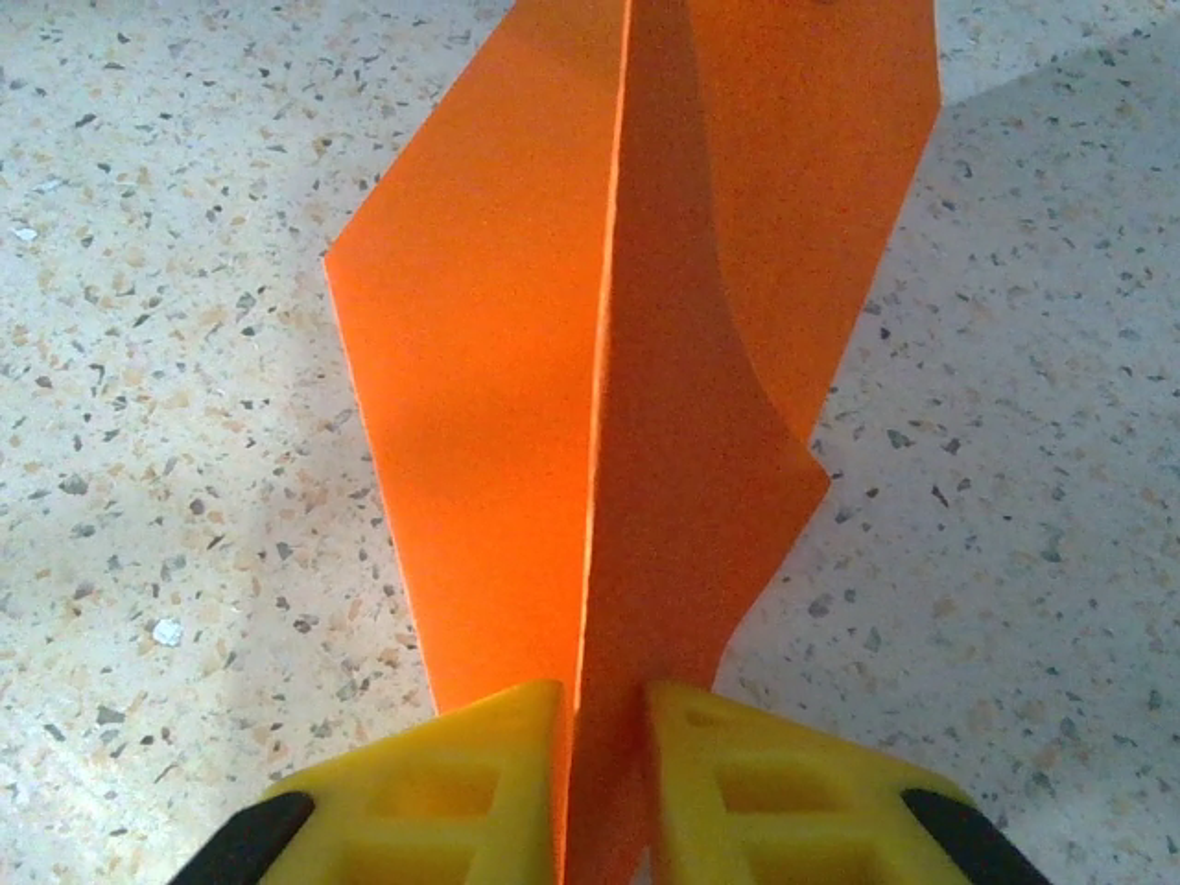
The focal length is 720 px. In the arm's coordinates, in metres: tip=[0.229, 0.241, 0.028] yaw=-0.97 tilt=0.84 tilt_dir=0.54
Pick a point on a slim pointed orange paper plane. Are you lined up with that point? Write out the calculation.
Slim pointed orange paper plane: pixel (576, 165)
Spot straight below the gripper: (603, 718)
Gap right in the picture ≈ -0.004 m
Gap up in the picture ≈ 0.102 m
Picture right, in the arm's axes = (cos(yaw), sin(yaw)) = (cos(-0.97), sin(-0.97)) = (0.565, -0.825)
Picture up, in the arm's axes = (-sin(yaw), cos(yaw)) = (0.825, 0.565)
Move = gap right * picture right + gap up * picture up = -0.004 * (0.565, -0.825) + 0.102 * (0.825, 0.565) = (0.082, 0.061) m
New position = tip + move = (0.229, 0.241) + (0.082, 0.061) = (0.311, 0.302) m
Length of the move = sqrt(0.082^2 + 0.061^2) = 0.102 m
Lined up (within 0.02 m)? 0.102 >= 0.02, so no
